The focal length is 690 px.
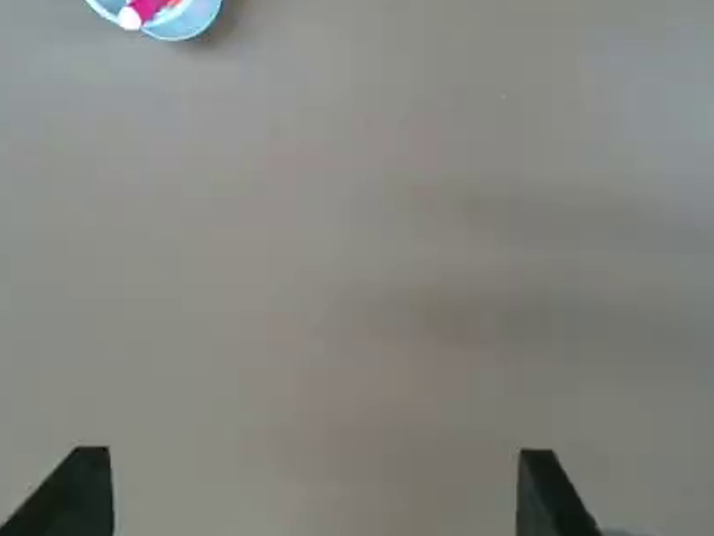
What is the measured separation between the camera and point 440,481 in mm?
646

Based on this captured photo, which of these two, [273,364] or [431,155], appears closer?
[431,155]

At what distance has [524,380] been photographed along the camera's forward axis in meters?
0.625

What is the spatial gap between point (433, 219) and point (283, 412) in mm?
219

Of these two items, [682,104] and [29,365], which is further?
[29,365]

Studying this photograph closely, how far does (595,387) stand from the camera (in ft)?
2.057

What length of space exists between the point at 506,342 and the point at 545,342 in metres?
0.035

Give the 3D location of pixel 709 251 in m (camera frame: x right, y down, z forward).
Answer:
(0.308, -0.014, 0.601)

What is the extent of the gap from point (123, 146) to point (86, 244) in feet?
0.301

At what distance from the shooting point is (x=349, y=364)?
62.1 centimetres

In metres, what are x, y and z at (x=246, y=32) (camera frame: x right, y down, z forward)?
(-0.090, -0.193, 0.557)

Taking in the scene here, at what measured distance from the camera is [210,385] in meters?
0.623

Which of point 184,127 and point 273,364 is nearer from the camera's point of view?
point 184,127

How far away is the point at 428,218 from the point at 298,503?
0.953 feet

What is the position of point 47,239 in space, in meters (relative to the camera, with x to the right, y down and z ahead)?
(-0.267, -0.025, 0.593)

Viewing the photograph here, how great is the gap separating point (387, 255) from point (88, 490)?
47.8 cm

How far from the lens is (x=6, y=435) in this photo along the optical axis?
0.632 metres

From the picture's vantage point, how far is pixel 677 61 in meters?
0.565

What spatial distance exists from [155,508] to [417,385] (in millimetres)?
269

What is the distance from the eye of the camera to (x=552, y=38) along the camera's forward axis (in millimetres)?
561

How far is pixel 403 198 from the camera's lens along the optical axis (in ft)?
1.931
